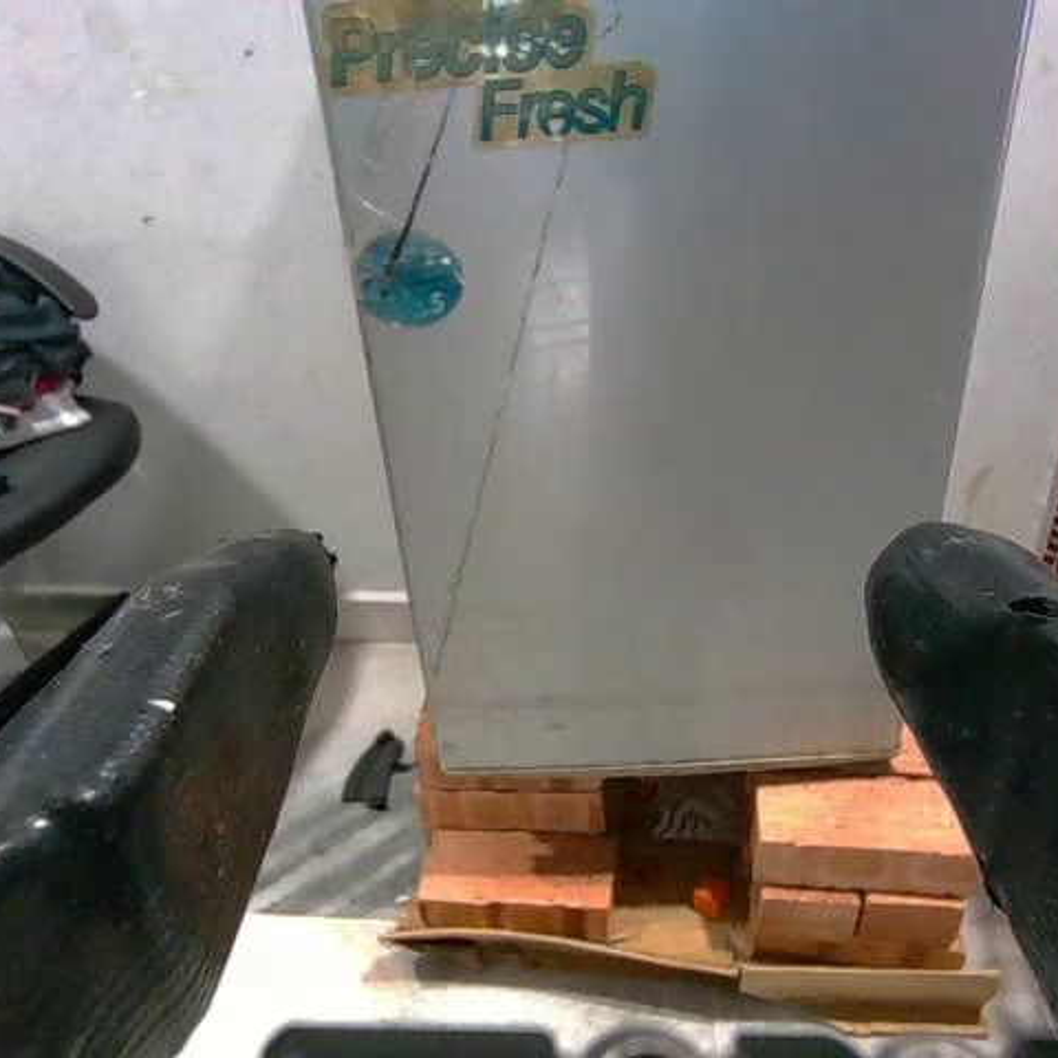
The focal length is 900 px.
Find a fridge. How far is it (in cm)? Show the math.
Pixel: (741, 307)
Edges: (373, 386), (962, 386)
Apparent span = 962 − 373 = 589 px
Actual span ≈ 44.1 cm
Distance from the camera = focal length × actual span ÷ apparent span = 900 × 44.1 ÷ 589 = 67.4 cm
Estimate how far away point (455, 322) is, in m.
0.639
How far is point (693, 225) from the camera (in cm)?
60.2
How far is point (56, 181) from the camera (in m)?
1.110
